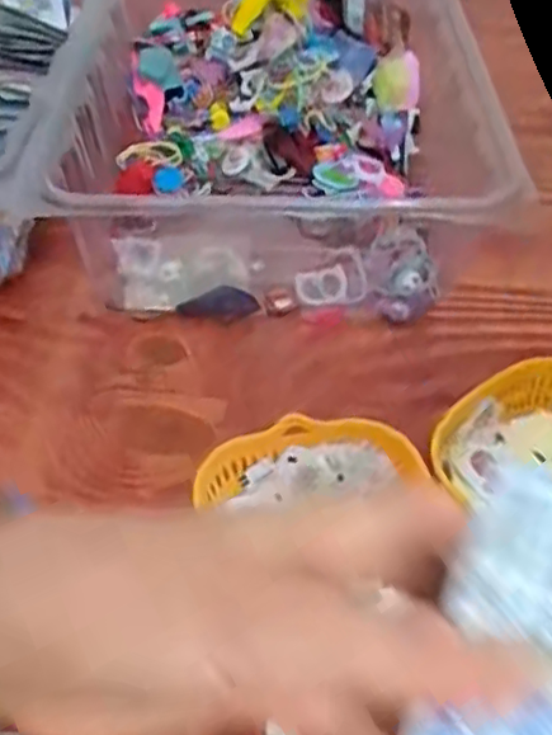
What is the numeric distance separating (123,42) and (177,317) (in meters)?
0.331

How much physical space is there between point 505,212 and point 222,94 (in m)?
0.367

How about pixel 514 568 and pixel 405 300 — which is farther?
pixel 405 300

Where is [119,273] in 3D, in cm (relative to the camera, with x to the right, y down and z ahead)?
(-13.2, -7.9, 61.9)

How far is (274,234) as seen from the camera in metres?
0.648

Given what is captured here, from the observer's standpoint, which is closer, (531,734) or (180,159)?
(531,734)

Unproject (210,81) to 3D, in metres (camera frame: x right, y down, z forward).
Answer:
(-0.067, -0.289, 0.751)

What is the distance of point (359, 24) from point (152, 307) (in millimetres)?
368

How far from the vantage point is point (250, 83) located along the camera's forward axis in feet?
2.400

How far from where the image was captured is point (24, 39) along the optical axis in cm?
70.7

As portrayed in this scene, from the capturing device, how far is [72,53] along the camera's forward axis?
64.6 centimetres

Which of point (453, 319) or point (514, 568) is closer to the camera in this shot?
point (514, 568)

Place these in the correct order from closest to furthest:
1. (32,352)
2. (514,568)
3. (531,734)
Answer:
(531,734) < (514,568) < (32,352)

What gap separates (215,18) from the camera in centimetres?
73.8

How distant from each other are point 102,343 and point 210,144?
25.4 centimetres

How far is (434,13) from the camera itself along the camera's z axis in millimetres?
721

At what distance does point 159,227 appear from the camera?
0.623m

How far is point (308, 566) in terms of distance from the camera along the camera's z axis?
158 millimetres

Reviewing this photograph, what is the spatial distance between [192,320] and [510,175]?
0.263 metres

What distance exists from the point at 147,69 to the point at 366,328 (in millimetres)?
357

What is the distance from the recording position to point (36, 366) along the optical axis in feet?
1.891

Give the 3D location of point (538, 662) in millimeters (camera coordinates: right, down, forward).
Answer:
(67, 75, 185)

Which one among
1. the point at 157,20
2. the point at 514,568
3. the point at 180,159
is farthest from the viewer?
the point at 157,20
